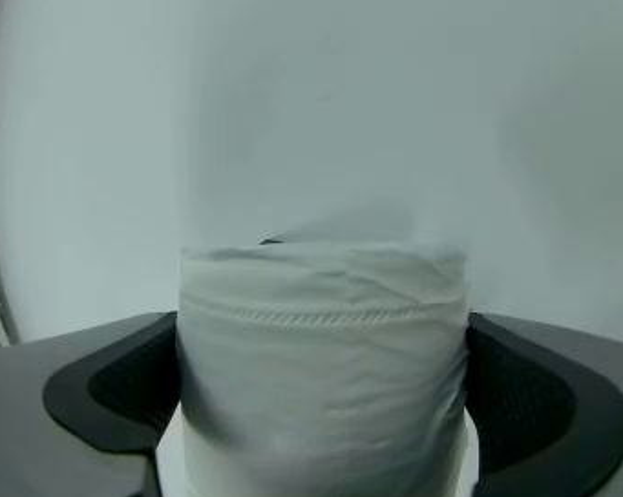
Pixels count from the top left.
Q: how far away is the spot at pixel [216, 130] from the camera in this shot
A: About 20.7 cm
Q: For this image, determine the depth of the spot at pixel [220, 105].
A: About 19.7 cm
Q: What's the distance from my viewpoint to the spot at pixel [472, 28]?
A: About 12.7 cm
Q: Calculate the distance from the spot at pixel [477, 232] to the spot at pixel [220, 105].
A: About 22.8 cm
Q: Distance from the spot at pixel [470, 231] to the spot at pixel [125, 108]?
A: About 33.9 cm
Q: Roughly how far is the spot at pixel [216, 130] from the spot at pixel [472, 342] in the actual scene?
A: About 22.2 cm
